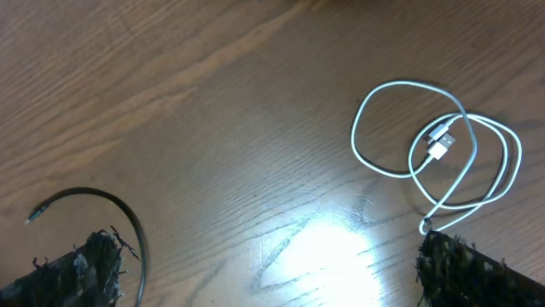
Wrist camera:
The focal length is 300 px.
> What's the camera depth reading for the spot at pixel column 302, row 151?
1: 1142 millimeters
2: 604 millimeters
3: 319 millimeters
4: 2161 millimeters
3
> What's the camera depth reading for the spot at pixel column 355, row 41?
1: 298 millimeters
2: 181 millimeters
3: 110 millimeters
1
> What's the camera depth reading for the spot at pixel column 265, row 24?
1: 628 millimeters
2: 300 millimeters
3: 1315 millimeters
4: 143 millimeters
2
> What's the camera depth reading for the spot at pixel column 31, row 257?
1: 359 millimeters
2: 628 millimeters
1
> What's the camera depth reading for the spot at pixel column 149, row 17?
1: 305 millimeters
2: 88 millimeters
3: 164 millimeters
1
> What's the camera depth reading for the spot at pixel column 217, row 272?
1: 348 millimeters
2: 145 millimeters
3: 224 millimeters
1
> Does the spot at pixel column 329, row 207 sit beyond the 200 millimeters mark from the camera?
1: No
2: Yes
2
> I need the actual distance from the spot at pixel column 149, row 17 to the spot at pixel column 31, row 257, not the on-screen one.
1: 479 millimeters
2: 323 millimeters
2
